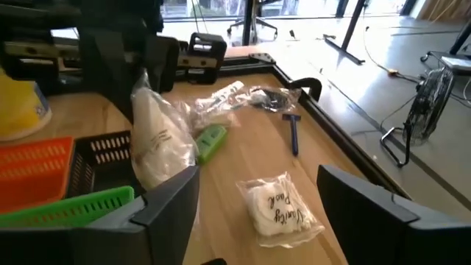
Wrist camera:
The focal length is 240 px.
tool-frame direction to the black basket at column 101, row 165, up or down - down
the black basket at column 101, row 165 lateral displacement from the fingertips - left: 22.6 cm
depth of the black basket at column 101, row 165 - 36.6 cm
